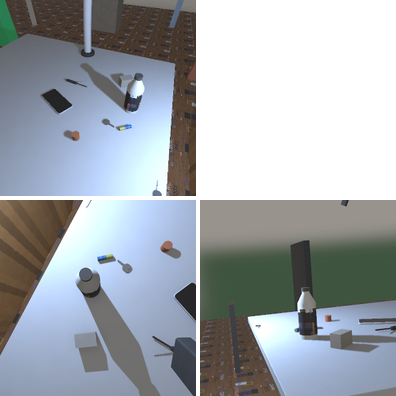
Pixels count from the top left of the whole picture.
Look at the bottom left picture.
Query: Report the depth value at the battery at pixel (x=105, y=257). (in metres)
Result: Approximately 0.55 m.
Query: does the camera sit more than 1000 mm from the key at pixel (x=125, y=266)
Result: No.
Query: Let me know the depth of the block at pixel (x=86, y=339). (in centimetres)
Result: Depth: 49 cm.
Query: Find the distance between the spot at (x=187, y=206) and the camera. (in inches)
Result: 23 in.
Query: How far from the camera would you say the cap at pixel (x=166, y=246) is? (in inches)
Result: Looks like 21 in.
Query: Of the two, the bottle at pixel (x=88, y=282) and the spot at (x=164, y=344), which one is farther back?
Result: That's the spot at (x=164, y=344).
